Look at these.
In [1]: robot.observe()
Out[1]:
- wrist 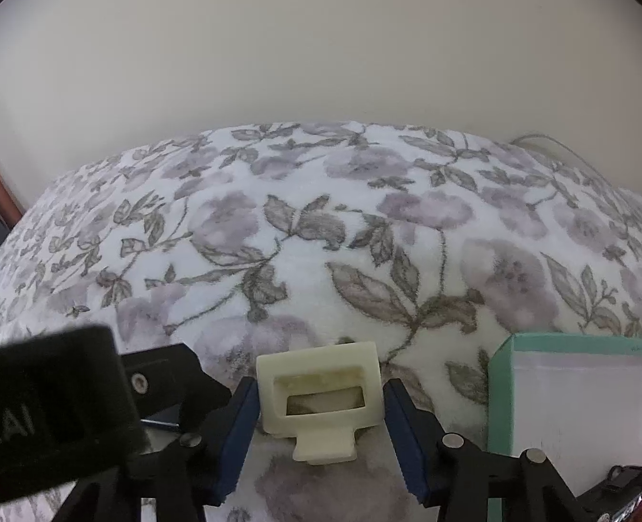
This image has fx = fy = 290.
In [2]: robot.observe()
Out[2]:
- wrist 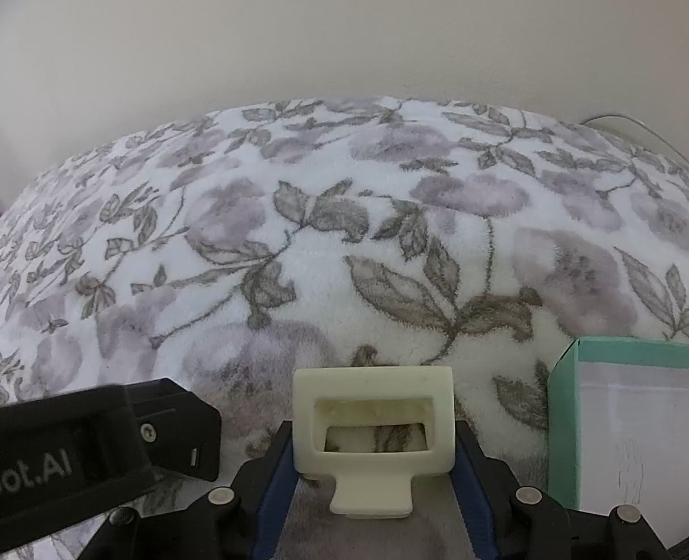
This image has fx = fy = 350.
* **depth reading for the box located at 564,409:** 0.09 meters.
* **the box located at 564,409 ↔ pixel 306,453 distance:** 0.09 meters.
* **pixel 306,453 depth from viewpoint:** 0.10 meters.
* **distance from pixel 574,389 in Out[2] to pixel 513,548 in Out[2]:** 0.06 meters.
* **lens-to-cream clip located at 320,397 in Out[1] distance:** 0.11 meters.
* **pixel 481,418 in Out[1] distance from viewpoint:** 0.11 meters.
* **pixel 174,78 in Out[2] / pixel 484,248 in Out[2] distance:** 0.45 meters.
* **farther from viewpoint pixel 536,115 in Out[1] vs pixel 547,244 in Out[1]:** Pixel 536,115 in Out[1].
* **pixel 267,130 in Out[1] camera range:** 0.34 meters.
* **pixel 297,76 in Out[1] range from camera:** 0.32 meters.
